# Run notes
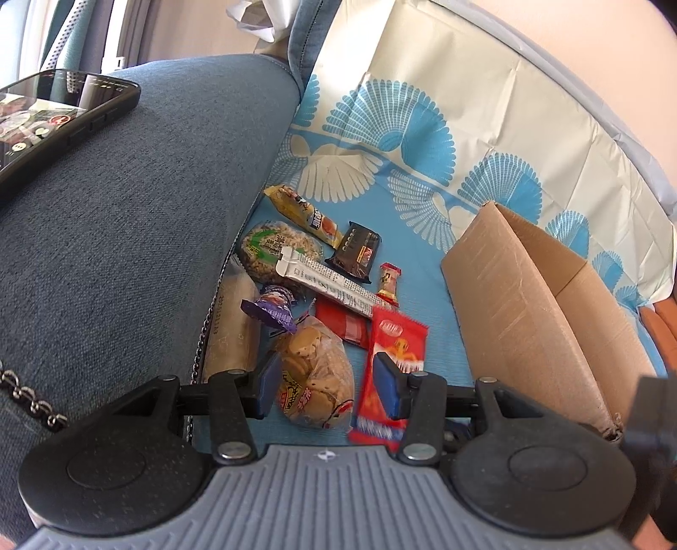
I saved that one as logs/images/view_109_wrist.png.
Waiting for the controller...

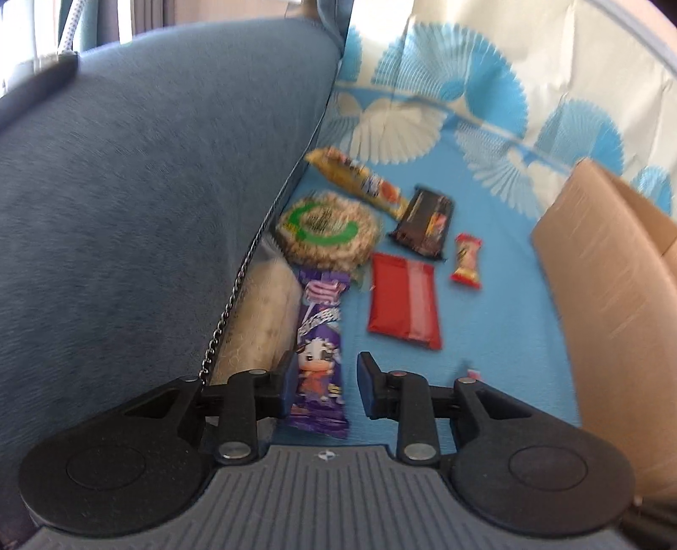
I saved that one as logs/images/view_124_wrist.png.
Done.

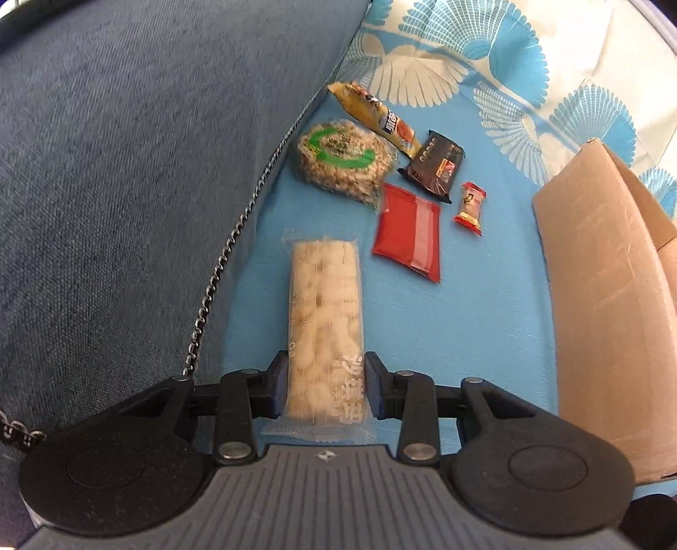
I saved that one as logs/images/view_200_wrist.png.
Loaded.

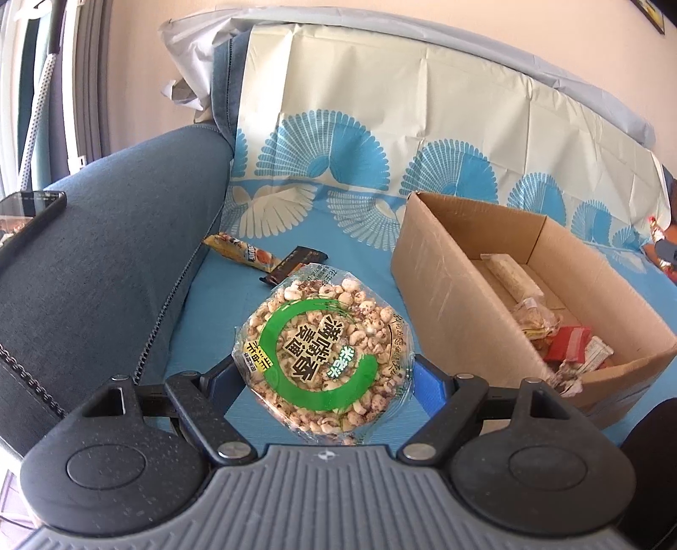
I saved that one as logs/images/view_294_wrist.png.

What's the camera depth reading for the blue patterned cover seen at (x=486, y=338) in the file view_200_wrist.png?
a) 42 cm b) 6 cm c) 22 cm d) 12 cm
c) 22 cm
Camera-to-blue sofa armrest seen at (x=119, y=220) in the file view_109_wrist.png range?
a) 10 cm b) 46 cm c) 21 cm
a) 10 cm
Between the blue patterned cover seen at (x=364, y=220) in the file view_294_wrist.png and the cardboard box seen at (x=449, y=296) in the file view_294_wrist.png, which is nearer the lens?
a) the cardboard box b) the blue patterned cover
a) the cardboard box
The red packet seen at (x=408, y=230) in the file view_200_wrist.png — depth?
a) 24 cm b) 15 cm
a) 24 cm
